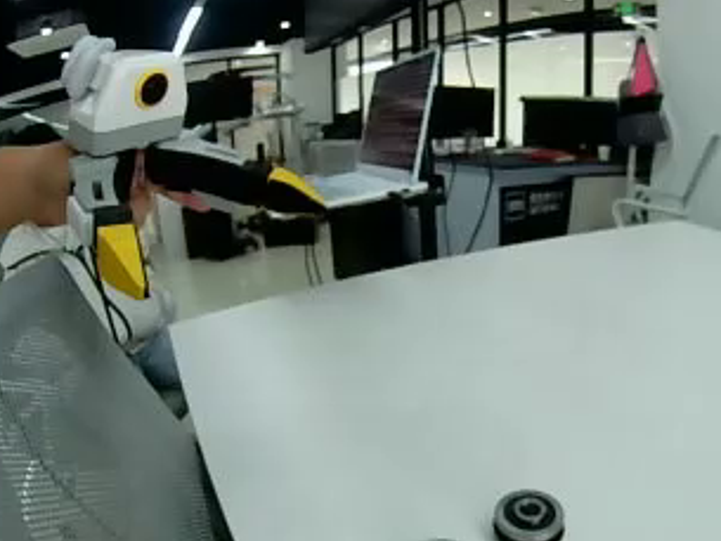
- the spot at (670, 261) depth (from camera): 68 cm.
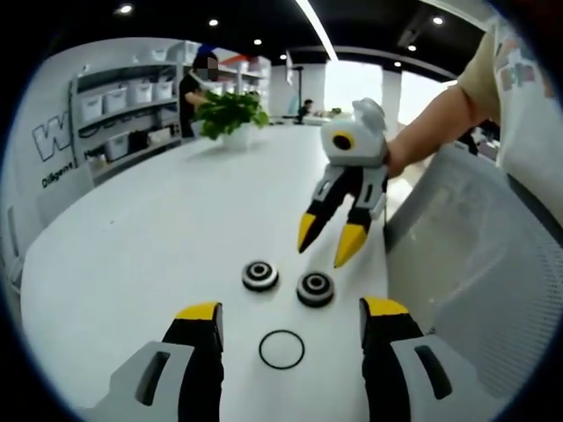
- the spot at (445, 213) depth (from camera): 21 cm.
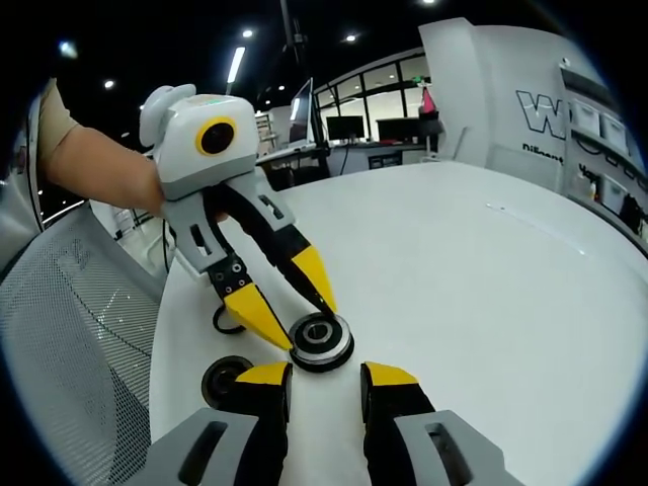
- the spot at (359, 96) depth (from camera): 301 cm.
